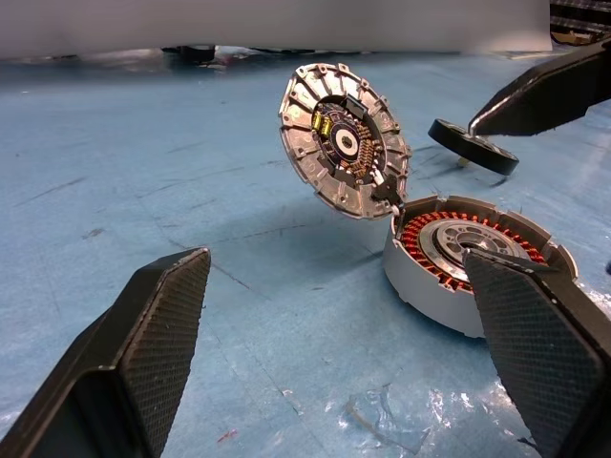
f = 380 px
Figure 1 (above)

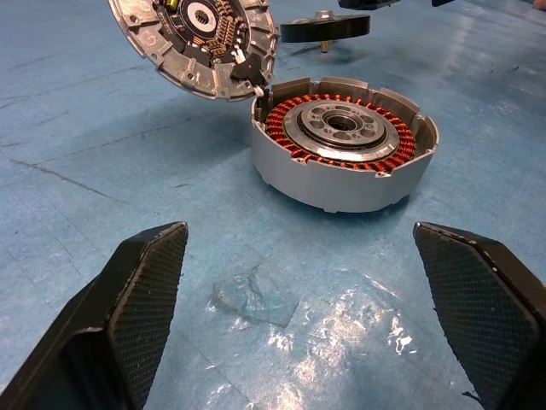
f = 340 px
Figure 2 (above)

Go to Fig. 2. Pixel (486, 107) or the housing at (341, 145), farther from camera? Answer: Pixel (486, 107) is more distant.
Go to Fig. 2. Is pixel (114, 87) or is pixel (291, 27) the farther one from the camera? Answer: That's pixel (291, 27).
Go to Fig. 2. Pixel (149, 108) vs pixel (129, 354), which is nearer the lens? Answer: That would be pixel (129, 354).
